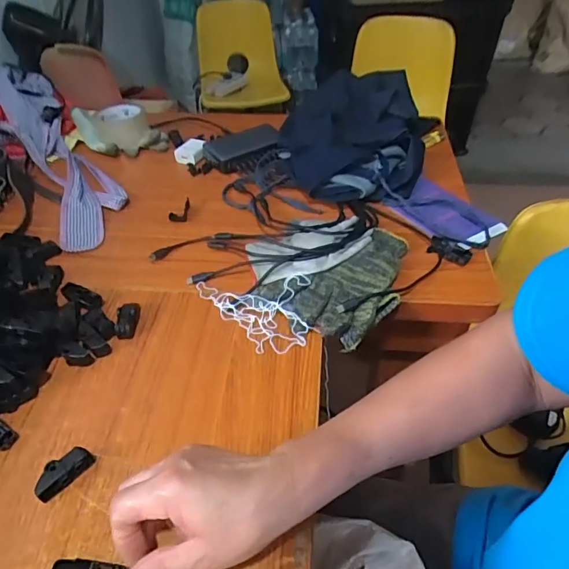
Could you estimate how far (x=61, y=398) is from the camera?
436 mm

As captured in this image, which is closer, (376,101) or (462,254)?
(462,254)

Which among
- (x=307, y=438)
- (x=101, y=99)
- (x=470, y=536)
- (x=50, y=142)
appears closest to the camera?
(x=307, y=438)

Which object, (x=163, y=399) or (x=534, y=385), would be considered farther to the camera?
(x=163, y=399)

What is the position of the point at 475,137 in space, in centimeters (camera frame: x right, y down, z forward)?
(100.4, -77.3, 242.5)

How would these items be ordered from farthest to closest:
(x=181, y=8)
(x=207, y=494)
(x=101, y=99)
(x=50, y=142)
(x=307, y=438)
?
(x=181, y=8) → (x=101, y=99) → (x=50, y=142) → (x=307, y=438) → (x=207, y=494)

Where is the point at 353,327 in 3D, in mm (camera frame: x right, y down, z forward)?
(72, 45, 486)

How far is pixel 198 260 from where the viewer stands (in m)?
0.579

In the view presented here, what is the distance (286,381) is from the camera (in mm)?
448

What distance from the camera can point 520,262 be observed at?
0.714 m

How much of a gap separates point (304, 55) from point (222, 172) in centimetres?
224.1

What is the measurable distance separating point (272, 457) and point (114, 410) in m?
0.179

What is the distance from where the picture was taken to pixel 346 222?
0.598 m

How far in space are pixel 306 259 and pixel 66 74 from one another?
1.157 metres

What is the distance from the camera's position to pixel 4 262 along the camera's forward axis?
0.534 metres

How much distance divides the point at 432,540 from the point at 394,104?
25.95 inches

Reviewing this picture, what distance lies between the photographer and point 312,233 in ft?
1.849

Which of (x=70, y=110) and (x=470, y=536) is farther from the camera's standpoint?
(x=70, y=110)

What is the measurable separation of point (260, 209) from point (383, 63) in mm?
1095

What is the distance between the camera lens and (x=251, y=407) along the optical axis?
1.406 feet

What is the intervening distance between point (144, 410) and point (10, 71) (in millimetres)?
734

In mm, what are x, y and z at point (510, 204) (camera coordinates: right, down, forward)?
(946, -335, 1928)

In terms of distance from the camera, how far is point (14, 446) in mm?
405
